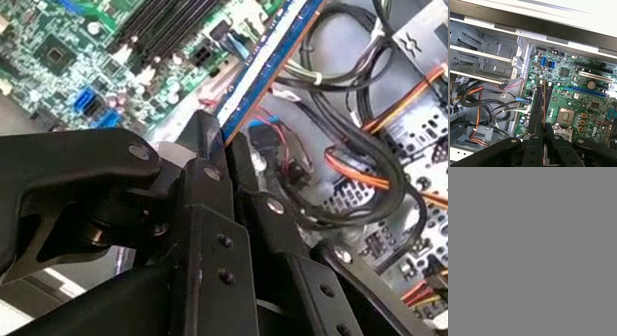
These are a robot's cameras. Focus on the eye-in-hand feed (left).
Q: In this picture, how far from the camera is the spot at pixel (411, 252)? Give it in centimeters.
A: I'd estimate 32.4 cm.
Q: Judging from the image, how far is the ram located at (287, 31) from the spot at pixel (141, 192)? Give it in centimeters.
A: Around 7.0 cm, point to point.
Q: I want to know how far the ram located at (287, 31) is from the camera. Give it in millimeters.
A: Its depth is about 144 mm.
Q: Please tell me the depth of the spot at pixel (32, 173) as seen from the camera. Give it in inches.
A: Its depth is about 3.3 in.
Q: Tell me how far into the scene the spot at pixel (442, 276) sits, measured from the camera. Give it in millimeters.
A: 270 mm or so.
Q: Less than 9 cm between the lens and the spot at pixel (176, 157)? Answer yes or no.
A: No.
